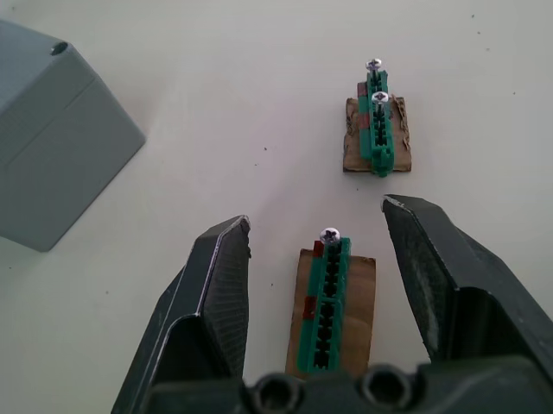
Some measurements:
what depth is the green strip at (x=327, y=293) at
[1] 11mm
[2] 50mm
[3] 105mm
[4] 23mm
[3]
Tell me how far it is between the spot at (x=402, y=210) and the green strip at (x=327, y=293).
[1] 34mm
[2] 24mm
[1]
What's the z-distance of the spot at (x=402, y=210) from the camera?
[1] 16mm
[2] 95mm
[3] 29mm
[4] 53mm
[2]
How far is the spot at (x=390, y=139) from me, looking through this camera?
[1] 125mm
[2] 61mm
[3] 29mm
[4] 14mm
[1]
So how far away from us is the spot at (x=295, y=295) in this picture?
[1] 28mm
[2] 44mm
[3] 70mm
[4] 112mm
[4]
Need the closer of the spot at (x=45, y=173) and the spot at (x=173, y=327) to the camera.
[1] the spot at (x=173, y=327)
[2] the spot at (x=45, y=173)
[1]
